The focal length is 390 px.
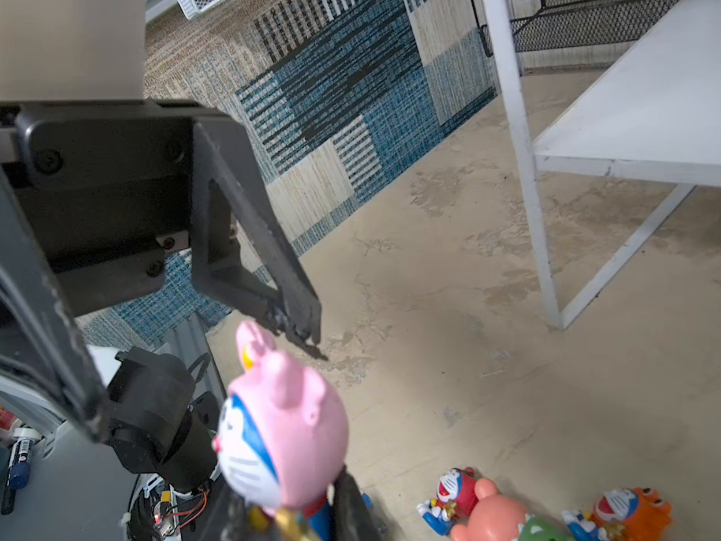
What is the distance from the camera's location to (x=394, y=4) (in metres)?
0.68

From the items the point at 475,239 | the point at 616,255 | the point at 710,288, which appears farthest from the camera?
the point at 475,239

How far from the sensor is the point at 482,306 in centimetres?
42.6

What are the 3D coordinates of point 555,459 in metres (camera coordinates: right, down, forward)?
(0.132, 0.125, 0.301)

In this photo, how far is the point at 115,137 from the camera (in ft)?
0.38

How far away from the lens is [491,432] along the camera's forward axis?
0.33m

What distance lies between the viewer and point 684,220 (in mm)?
410

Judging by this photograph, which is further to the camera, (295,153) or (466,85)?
(466,85)

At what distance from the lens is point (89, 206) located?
4.84 inches

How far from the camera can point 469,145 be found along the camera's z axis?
681 mm

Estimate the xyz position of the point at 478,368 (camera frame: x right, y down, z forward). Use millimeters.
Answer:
(102, 83, 376)

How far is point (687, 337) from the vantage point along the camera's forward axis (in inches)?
13.10

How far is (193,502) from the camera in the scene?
36.5 centimetres

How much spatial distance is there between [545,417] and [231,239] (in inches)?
11.00

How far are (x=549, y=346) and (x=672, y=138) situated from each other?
18.0 cm

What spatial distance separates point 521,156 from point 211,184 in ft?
0.70

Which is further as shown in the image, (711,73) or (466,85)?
(466,85)

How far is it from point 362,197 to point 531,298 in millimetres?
426

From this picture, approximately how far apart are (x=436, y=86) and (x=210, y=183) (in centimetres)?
72.6

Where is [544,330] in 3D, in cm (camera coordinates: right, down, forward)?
(15.7, 5.0, 38.0)

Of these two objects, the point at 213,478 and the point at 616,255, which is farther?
the point at 616,255

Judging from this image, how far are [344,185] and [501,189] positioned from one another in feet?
0.94

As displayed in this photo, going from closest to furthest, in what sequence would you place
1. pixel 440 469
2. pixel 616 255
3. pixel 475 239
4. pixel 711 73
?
1. pixel 711 73
2. pixel 440 469
3. pixel 616 255
4. pixel 475 239
